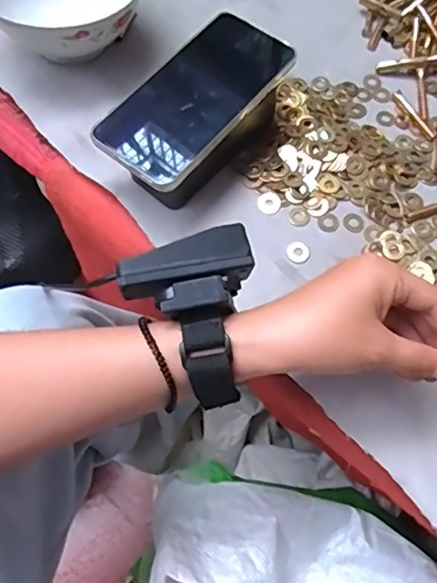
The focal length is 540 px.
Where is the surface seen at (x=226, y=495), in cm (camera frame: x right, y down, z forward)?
(0.7, 18.6, 49.6)

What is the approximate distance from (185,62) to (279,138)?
9.8cm

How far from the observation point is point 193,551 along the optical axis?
1.465 ft

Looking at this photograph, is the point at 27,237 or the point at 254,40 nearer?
the point at 254,40

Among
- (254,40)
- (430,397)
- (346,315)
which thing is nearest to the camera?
(346,315)

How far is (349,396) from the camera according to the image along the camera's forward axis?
1.166ft

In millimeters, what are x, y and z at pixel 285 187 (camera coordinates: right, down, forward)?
(55, -85, 430)

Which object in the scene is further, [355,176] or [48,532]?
[355,176]

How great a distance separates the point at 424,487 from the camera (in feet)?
1.13

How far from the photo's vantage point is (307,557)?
47.9cm

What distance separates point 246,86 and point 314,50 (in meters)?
0.14

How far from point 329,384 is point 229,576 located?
0.19 m

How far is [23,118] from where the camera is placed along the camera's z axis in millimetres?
452

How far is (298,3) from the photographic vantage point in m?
0.53

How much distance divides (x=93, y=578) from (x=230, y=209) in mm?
605

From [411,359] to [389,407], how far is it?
2.98 inches

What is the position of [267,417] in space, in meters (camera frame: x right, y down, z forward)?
(0.061, 0.157, 0.675)

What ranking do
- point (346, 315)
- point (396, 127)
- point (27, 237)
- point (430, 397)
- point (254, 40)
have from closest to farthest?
point (346, 315) < point (430, 397) < point (254, 40) < point (396, 127) < point (27, 237)

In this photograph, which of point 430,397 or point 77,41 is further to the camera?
point 77,41

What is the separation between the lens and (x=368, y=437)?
34.6cm

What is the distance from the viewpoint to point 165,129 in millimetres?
384

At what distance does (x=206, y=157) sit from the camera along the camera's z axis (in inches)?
15.19

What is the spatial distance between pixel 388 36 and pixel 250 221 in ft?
0.81
